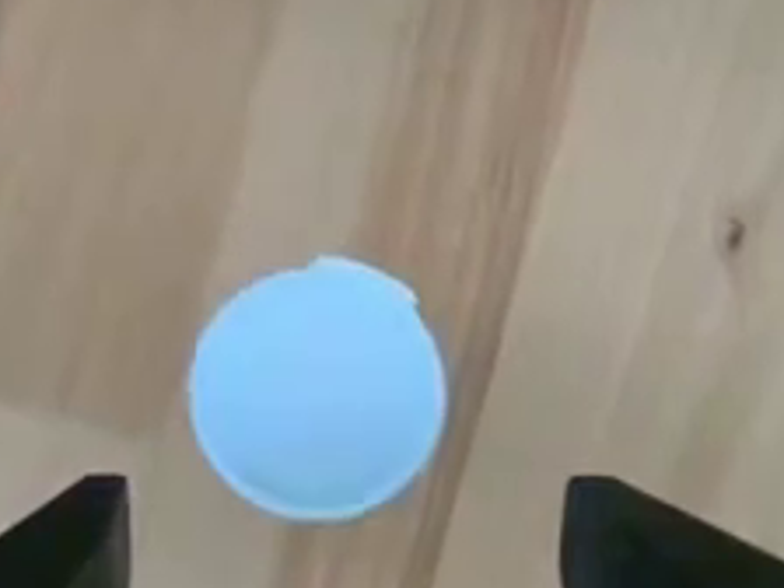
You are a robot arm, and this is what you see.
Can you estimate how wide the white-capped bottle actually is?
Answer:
2.6 centimetres.
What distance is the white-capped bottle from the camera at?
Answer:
11.4 centimetres.
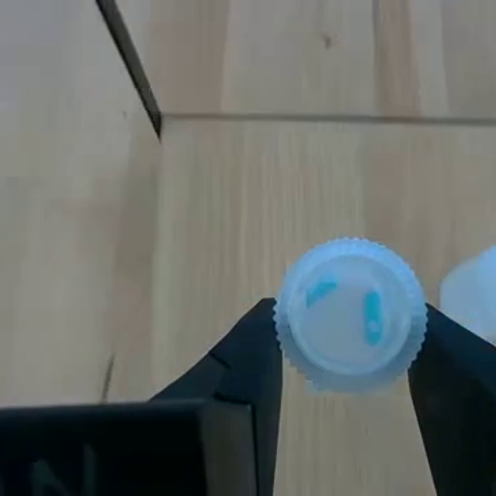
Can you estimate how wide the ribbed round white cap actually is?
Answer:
3.2 centimetres.
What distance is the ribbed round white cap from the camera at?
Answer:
9.4 centimetres.
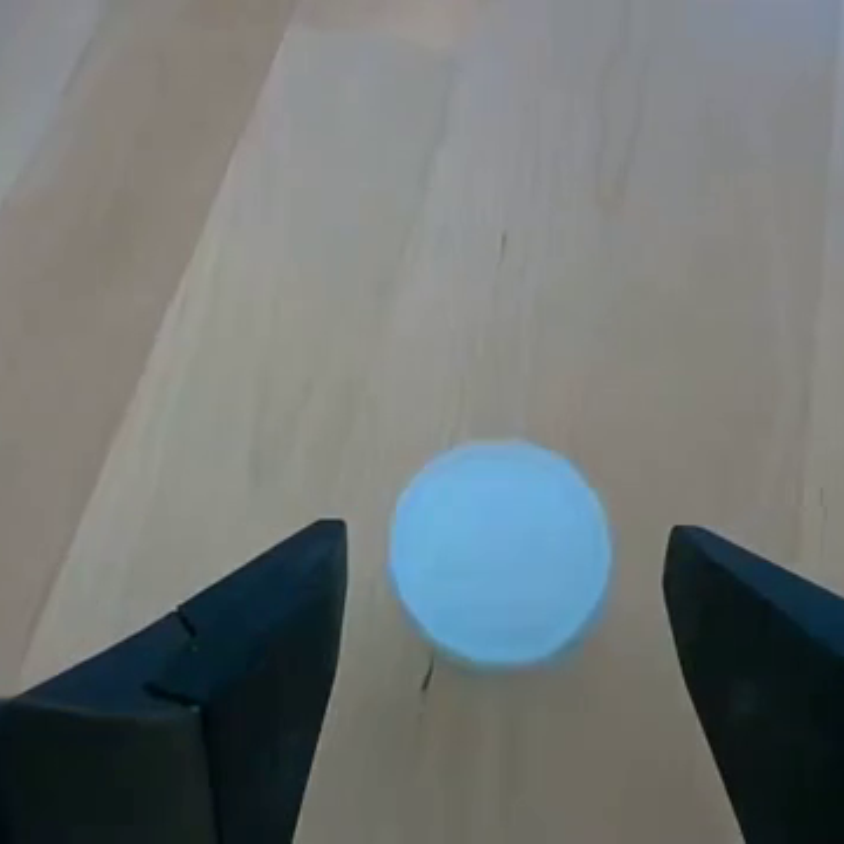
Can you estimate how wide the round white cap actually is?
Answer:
2.5 centimetres.
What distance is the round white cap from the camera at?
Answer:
8.4 centimetres.
